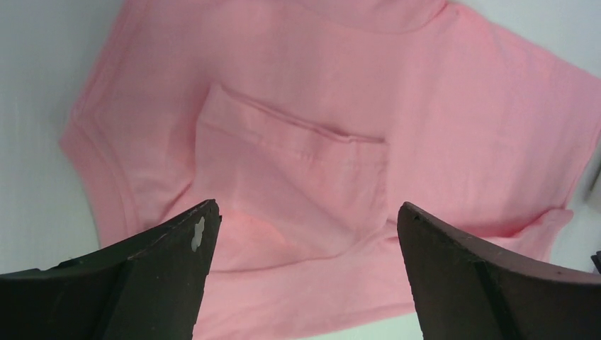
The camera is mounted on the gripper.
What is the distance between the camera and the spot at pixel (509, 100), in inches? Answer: 13.1
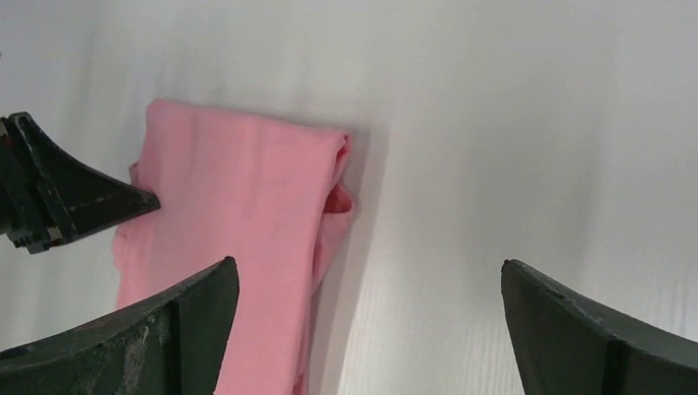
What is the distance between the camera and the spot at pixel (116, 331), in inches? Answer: 3.5
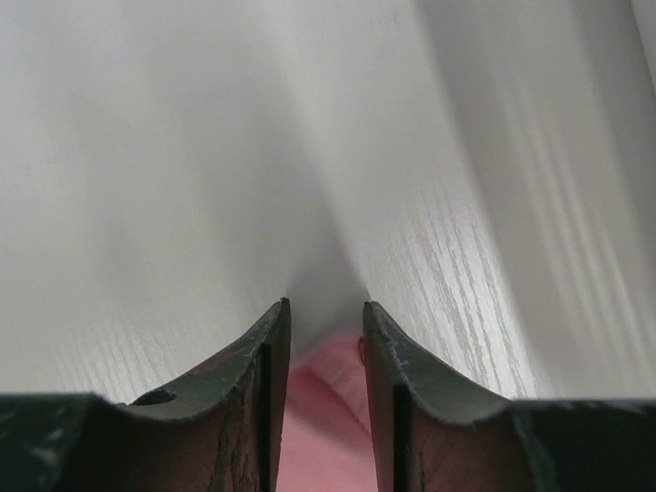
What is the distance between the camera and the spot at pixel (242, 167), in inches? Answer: 5.8
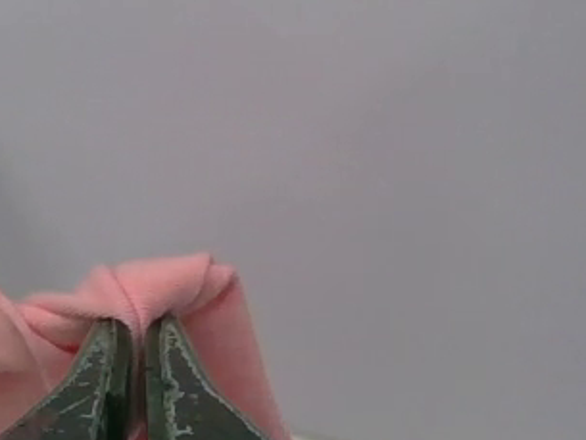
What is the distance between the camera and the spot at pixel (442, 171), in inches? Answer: 27.4
